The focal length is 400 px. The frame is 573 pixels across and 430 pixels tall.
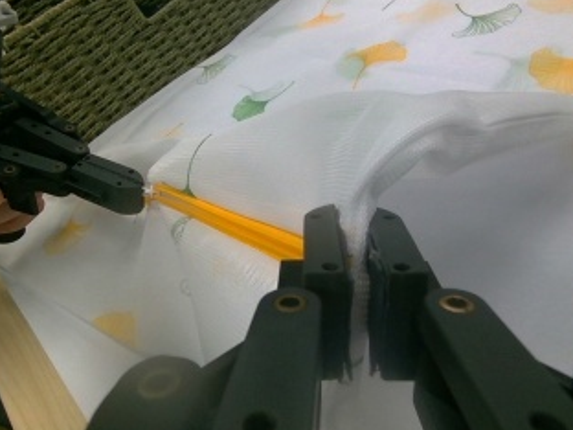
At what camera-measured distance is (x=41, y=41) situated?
0.350m

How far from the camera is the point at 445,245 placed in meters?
0.196

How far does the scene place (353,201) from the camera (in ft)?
0.365

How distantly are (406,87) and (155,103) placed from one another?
26.1cm

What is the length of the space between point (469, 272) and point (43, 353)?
27.5 centimetres

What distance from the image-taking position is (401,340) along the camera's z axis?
0.258 feet

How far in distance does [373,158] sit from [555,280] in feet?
0.368

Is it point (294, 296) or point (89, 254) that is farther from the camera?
point (89, 254)

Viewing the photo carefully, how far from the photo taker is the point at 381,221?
0.341 feet

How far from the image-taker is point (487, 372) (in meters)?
0.052

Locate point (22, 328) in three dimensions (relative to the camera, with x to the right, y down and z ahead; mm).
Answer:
(-191, 82, 300)

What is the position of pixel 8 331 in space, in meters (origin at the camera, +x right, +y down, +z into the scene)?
(-0.204, 0.086, 0.305)

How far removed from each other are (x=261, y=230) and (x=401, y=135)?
0.074m

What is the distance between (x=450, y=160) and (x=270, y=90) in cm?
25.3

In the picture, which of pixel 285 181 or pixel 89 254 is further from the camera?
pixel 89 254

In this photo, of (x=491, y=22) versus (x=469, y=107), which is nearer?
(x=469, y=107)

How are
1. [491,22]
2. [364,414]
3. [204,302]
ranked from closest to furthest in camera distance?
1. [364,414]
2. [204,302]
3. [491,22]

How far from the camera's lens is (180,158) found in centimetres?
21.8

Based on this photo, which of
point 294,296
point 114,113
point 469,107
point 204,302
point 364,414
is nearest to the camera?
point 294,296

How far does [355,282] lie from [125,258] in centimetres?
23.7

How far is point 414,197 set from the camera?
222 millimetres

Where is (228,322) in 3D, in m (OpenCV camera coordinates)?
(-0.024, 0.045, 0.168)

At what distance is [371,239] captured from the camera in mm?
93
